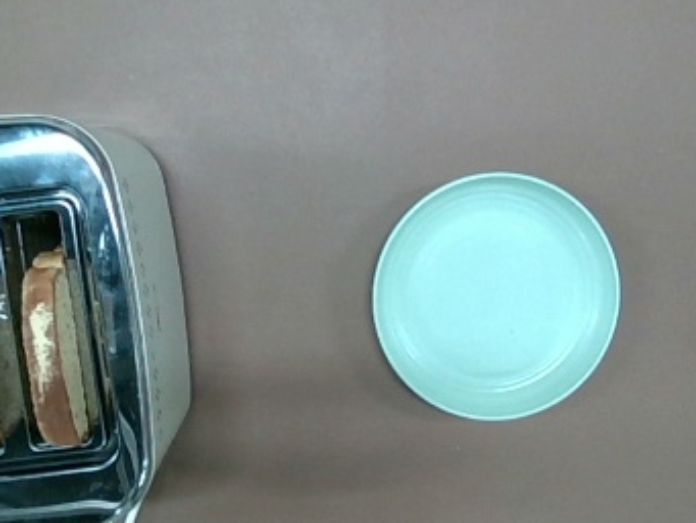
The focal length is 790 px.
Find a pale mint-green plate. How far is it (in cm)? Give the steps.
Location: (496, 293)
Edges: (374, 296), (619, 296)
Apparent size = 619 - 374 = 245 px
True size ~ 19.6 cm
Distance = focal length * true size / apparent size = 790 * 19.6 / 245 = 63.2 cm
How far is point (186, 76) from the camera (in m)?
0.62
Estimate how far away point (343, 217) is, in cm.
63.8
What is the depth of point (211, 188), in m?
0.63
